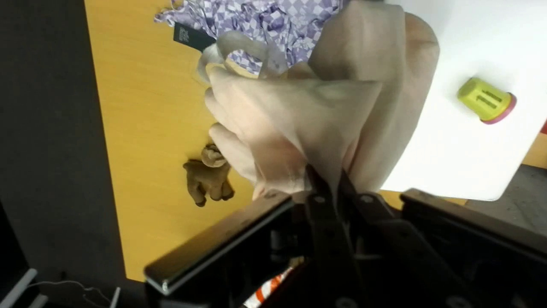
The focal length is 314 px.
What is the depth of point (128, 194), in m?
0.90
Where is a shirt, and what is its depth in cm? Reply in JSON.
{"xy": [294, 115], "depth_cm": 16.9}
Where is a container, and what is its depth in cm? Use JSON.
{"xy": [483, 98], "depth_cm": 43.8}
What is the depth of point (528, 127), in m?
0.47
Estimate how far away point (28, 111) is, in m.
1.74
